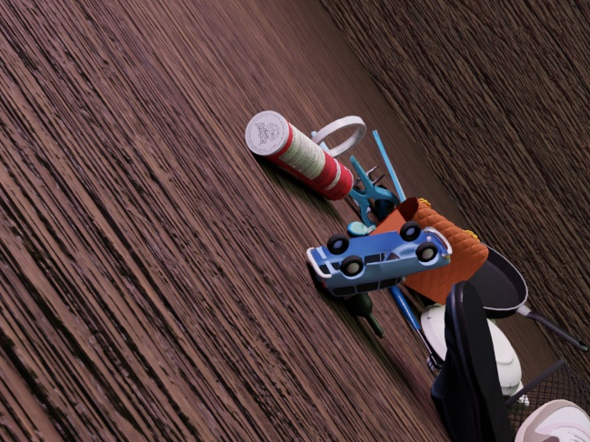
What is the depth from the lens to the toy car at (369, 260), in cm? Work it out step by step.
Edge pixels: (310, 274), (446, 240)
Real size parallel to the image plane ≈ 14.9 cm
Size in pixels = √((446 − 310)² + (274 − 240)²) = 140 px
Focal length ≈ 830 px
Depth = focal length × real size ÷ size in pixels = 830 × 14.9 ÷ 140 = 88.3 cm
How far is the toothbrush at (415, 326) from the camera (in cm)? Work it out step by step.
Edge pixels: (395, 286), (439, 369)
Real size parallel to the image plane ≈ 12.8 cm
Size in pixels = √((439 − 395)² + (369 − 286)²) = 94 px
Depth = focal length × real size ÷ size in pixels = 830 × 12.8 ÷ 94 = 113.0 cm
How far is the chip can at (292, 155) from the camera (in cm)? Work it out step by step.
Edge pixels: (249, 120), (346, 196)
Real size parallel to the image plane ≈ 15.2 cm
Size in pixels = √((346 − 249)² + (196 − 120)²) = 123 px
Depth = focal length × real size ÷ size in pixels = 830 × 15.2 ÷ 123 = 102.6 cm
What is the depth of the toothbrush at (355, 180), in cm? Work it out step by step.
Edge pixels: (316, 131), (365, 216)
Real size parallel to the image plane ≈ 15.3 cm
Size in pixels = √((365 − 316)² + (216 − 131)²) = 98 px
Depth = focal length × real size ÷ size in pixels = 830 × 15.3 ÷ 98 = 129.6 cm
